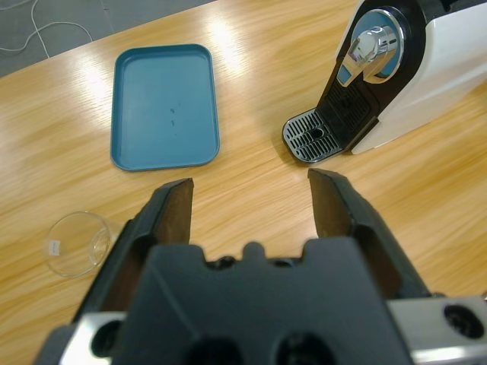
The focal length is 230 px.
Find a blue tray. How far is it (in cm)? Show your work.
Position in the image: (164, 119)
Endpoints: (113, 111), (215, 103)
Size in pixels = sqrt((215 - 113)^2 + (111 - 103)^2) = 102 px
Real size ≈ 16.8 cm
Distance from the camera = focal length * real size / size in pixels = 230 * 16.8 / 102 = 37.9 cm
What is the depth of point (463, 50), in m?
0.189
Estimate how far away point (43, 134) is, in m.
0.364
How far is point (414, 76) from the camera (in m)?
0.199
